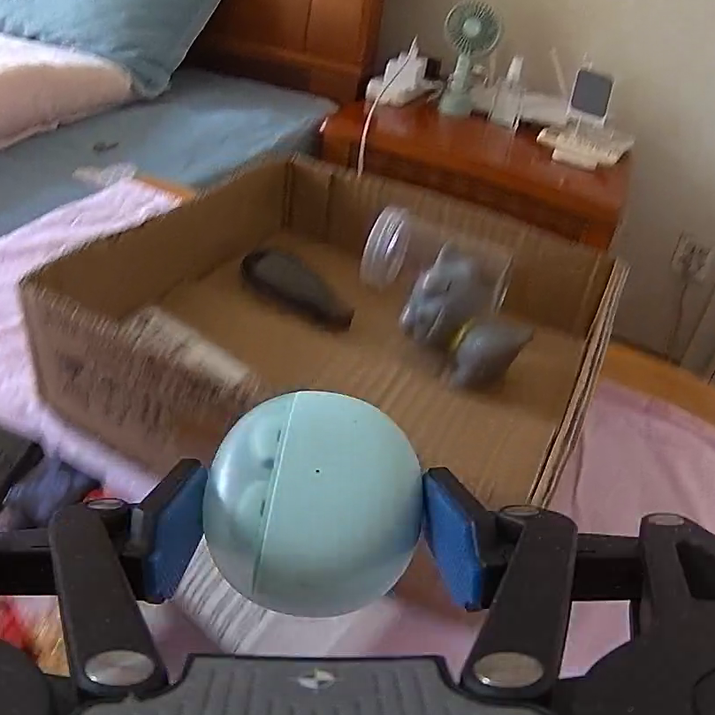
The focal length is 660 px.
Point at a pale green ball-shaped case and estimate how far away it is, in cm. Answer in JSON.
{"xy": [312, 506], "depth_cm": 11.5}
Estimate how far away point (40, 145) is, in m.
0.846
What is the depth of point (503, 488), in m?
0.296
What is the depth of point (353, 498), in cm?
11.6
